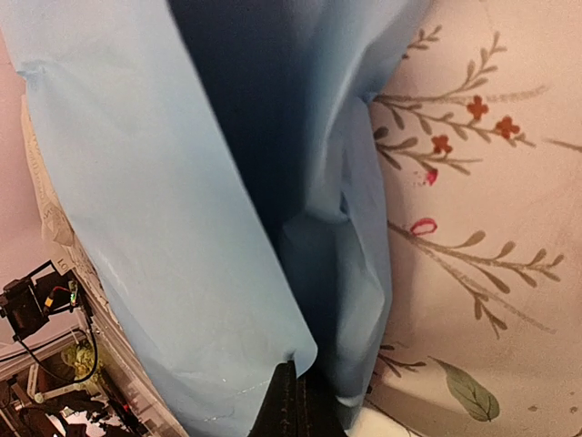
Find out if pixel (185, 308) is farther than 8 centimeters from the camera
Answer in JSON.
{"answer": true}
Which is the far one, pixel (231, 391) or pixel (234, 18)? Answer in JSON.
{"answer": "pixel (231, 391)"}
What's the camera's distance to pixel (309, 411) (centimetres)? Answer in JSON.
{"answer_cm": 6.5}
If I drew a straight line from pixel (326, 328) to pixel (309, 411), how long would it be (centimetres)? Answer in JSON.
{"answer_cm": 2.3}
